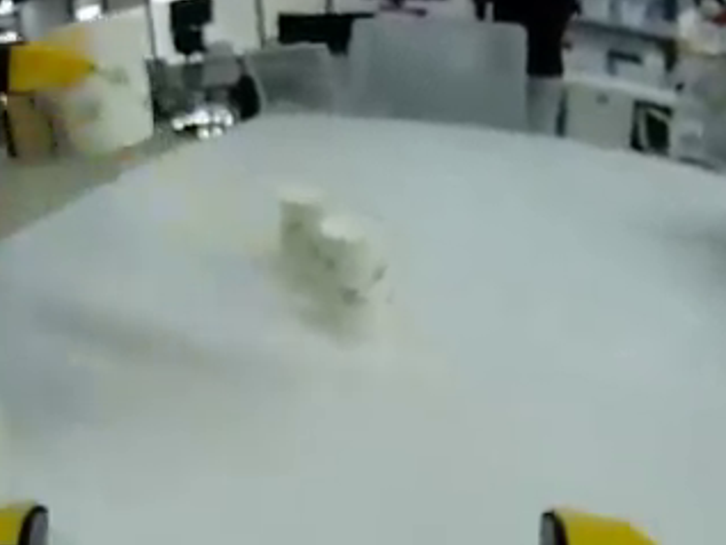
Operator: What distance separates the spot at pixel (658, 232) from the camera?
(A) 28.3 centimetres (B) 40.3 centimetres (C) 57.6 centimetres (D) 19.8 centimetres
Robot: (C)
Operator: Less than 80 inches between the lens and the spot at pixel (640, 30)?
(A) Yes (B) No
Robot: (B)
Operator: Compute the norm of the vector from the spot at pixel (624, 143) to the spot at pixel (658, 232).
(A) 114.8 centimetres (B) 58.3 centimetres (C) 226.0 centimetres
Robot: (C)
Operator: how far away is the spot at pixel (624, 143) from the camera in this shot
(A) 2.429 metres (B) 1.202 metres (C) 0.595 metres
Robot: (A)
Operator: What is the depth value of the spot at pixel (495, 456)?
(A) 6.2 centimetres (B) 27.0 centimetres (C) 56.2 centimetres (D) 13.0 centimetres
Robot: (B)
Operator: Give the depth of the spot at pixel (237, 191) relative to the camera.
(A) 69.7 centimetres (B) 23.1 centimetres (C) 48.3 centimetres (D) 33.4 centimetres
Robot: (A)
